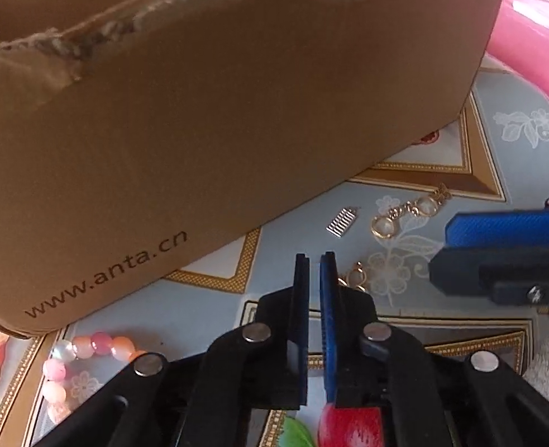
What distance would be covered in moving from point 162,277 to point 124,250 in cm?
3.0

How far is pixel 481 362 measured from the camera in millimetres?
64

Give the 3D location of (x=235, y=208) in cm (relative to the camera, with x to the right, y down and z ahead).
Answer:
(-1.5, -0.6, 13.4)

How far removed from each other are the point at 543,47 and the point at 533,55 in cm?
3.0

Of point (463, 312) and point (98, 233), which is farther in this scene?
point (463, 312)

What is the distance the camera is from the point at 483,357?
0.07 meters

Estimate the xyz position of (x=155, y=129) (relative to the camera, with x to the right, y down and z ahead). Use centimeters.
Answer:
(-3.2, -2.4, 8.5)

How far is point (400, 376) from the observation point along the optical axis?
0.215ft

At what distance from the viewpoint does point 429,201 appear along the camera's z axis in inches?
6.49

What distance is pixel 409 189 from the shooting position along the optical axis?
170 mm

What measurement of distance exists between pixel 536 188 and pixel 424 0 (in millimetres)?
142

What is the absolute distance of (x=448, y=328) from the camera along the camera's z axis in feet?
0.41

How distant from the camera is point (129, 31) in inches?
2.38

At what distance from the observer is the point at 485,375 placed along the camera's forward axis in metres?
0.06

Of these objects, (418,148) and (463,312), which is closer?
(463,312)

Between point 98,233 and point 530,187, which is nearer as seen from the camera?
point 98,233

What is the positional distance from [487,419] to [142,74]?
0.10 m

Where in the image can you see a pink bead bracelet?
(83,352)
